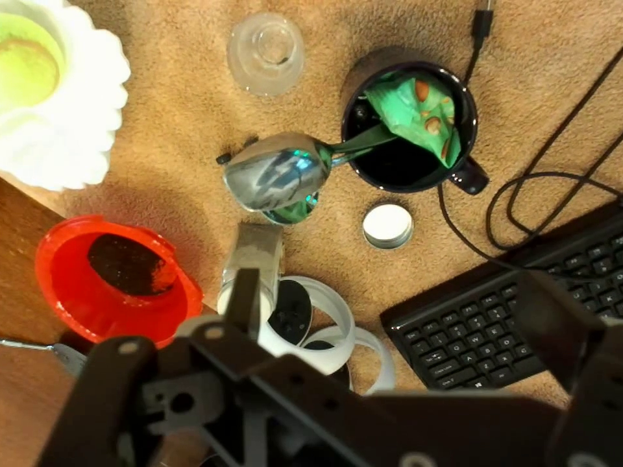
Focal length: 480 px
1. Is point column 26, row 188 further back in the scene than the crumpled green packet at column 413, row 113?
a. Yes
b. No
a
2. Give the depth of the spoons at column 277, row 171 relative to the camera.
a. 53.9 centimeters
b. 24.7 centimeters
b
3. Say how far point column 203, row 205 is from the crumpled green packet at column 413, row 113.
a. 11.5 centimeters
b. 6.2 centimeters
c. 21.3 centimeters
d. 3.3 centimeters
c
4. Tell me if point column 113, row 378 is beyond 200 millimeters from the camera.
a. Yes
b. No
b
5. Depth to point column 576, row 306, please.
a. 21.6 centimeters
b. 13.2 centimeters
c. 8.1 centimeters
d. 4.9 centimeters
b
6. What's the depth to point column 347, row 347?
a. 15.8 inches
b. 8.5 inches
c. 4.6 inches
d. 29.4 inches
a
